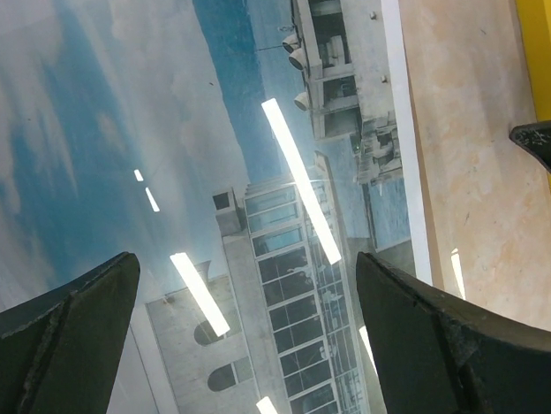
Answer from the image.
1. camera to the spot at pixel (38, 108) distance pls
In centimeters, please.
18 centimeters or so.
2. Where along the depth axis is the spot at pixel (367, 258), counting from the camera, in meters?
0.14 meters.
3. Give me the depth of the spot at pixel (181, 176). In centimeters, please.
Somewhere near 22 centimeters.
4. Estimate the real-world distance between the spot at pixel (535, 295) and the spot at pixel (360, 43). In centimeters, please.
Approximately 29 centimeters.
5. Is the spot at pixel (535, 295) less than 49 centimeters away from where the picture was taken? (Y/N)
Y.
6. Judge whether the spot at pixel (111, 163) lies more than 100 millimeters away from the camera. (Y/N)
Y.
